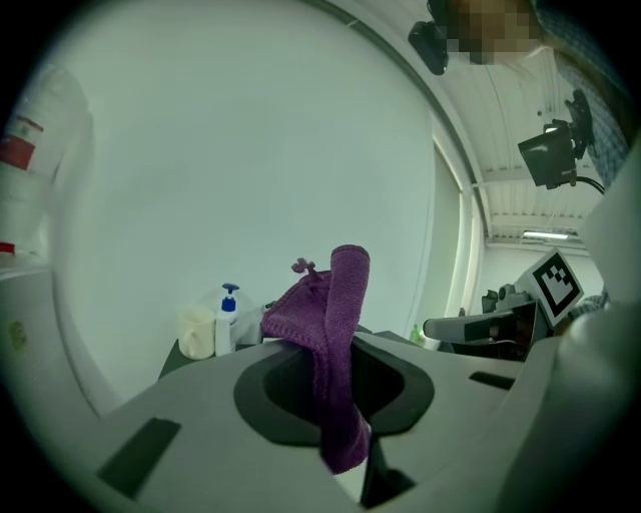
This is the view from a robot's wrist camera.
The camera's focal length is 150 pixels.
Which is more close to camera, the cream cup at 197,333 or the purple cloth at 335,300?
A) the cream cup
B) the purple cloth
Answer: B) the purple cloth
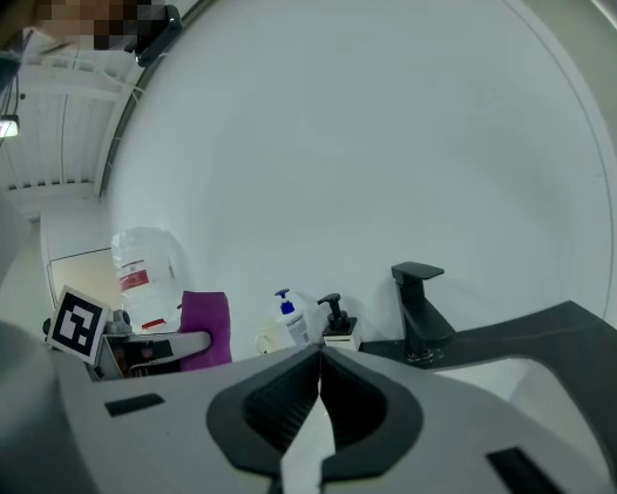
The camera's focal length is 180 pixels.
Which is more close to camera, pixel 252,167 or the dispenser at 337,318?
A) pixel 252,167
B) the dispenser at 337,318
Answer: B) the dispenser at 337,318
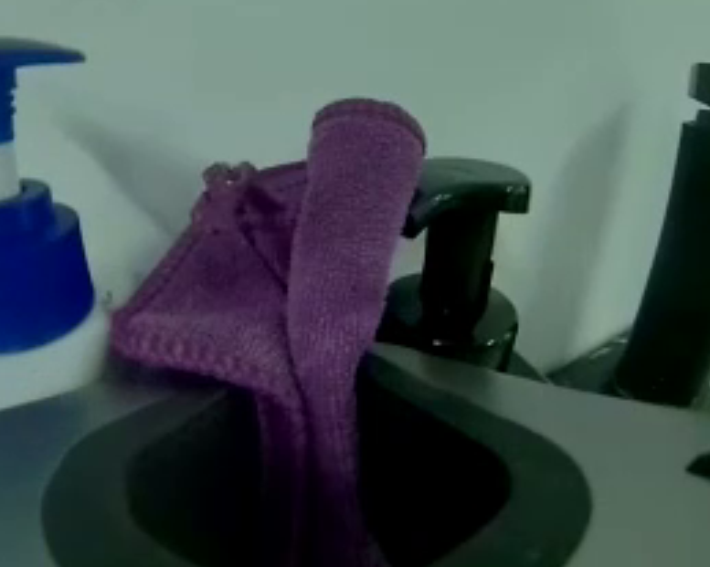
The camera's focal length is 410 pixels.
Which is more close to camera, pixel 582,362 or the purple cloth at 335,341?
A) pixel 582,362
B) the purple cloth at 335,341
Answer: B) the purple cloth at 335,341
